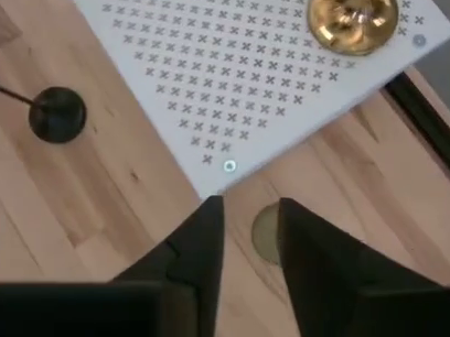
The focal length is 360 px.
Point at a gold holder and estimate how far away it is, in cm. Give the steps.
Location: (353, 6)
Opposite edges: (308, 8), (396, 1)
Apparent span = √((396 - 308)² + (8 - 1)²) = 88 px
Physical span ≈ 6.3 cm
Depth = focal length · physical span / apparent span = 360 · 6.3 / 88 = 25.8 cm
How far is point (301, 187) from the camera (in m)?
0.41
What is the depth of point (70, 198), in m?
0.42
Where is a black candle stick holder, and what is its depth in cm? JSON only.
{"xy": [56, 106], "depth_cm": 41.4}
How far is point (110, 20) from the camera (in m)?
0.28
